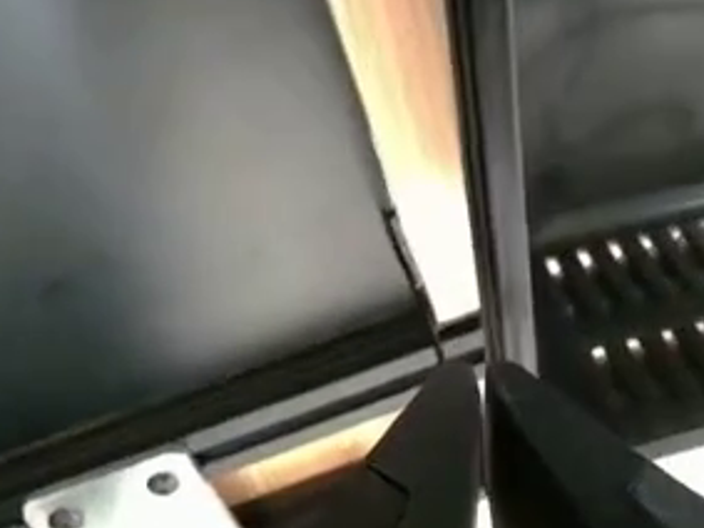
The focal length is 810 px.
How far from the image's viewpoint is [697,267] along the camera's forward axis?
0.740 feet

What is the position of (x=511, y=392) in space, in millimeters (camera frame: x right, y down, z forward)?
(18, 15, 92)

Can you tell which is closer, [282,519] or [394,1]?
[394,1]

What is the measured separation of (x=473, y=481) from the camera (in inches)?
2.89

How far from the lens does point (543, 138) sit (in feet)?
0.738

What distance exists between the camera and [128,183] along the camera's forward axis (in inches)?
8.57

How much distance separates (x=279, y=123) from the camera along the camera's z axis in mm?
215

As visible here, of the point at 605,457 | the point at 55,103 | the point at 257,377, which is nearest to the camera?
the point at 605,457

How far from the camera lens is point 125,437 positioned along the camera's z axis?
24.9 cm

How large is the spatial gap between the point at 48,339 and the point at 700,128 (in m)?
0.199

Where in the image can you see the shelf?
(352, 75)

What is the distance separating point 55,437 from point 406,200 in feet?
0.455

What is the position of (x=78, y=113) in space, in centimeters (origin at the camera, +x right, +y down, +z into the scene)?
(-6.7, -3.7, 20.7)

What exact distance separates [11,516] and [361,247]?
132 millimetres

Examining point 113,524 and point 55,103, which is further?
point 113,524

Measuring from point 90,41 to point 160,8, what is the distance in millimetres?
18

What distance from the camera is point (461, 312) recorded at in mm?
208

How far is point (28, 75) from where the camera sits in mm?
200
